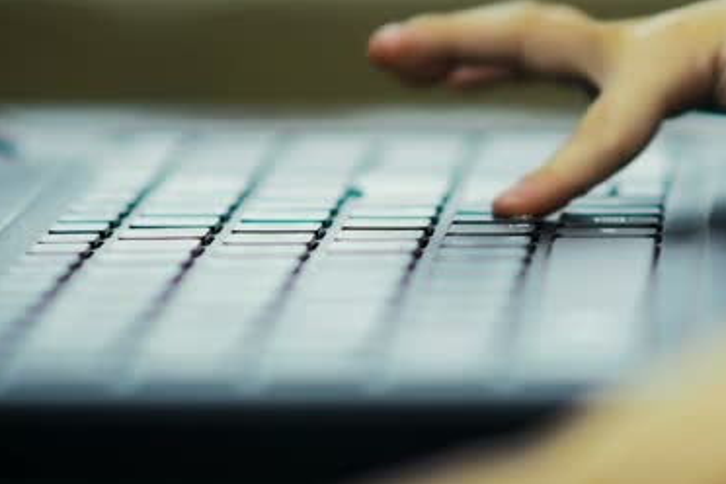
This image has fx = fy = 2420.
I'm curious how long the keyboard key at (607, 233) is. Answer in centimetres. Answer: approx. 1.8 cm
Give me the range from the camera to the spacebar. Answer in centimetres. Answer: approx. 40.7 cm
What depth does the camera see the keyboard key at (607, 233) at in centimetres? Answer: approx. 42.5 cm
